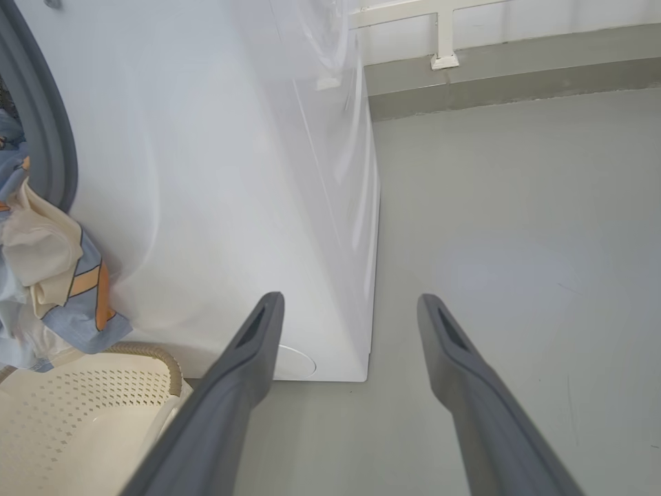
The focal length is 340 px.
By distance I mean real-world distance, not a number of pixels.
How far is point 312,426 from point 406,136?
2.208 ft

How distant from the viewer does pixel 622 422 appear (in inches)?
13.21

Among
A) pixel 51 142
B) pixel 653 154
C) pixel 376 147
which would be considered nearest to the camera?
pixel 51 142

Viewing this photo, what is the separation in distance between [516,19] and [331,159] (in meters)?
0.882

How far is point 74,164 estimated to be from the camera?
24.1 cm

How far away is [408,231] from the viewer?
1.970 ft

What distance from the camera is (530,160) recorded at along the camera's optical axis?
64.7 centimetres

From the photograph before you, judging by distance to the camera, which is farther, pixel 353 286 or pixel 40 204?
pixel 353 286

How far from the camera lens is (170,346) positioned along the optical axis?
41.0 centimetres

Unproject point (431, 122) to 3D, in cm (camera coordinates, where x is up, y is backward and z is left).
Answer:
(31.6, -83.6, -25.8)

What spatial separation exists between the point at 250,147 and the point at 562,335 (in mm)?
443

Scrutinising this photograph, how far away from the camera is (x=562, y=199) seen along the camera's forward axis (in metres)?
0.561

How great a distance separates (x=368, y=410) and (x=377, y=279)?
20.2 cm

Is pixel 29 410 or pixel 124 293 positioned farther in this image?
pixel 29 410

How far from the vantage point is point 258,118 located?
0.174m

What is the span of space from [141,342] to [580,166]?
2.532 feet

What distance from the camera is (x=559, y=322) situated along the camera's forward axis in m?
0.427

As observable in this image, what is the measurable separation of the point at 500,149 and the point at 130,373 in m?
0.766

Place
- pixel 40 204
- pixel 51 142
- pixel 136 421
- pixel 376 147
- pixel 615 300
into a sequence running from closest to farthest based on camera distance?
pixel 51 142 < pixel 40 204 < pixel 615 300 < pixel 136 421 < pixel 376 147

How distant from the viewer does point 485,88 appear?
0.783m

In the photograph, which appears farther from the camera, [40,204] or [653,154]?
[653,154]

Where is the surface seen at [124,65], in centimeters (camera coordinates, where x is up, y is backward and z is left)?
(8.8, -16.1, 9.9)

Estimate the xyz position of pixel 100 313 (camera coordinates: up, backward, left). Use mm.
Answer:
(-62, -323, 219)
